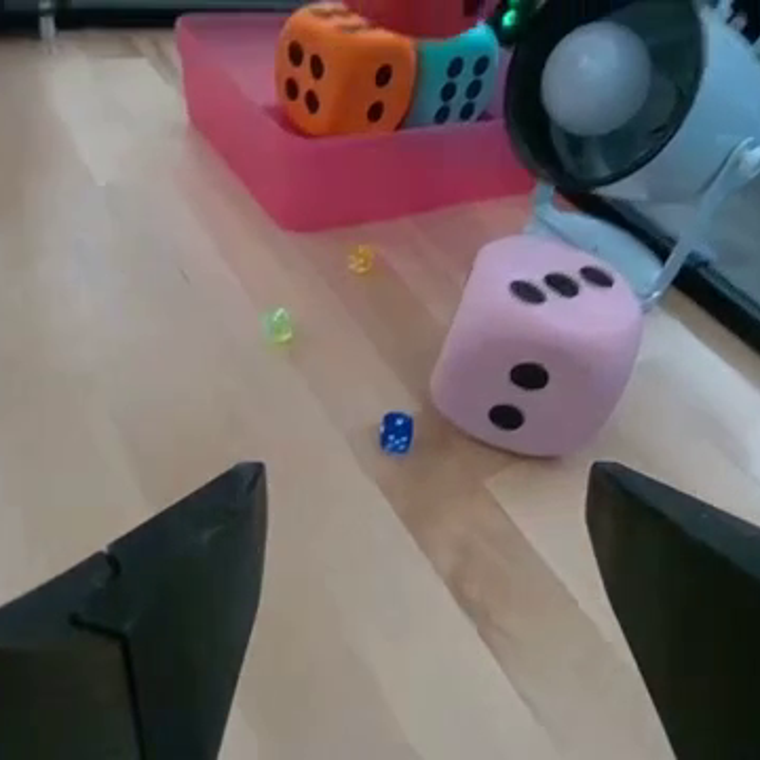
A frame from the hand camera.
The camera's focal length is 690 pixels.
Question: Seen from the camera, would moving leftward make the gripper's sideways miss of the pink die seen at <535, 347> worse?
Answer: yes

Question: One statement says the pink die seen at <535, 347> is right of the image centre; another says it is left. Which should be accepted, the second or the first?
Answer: the first

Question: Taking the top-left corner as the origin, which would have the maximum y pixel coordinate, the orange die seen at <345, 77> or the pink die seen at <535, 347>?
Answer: the pink die

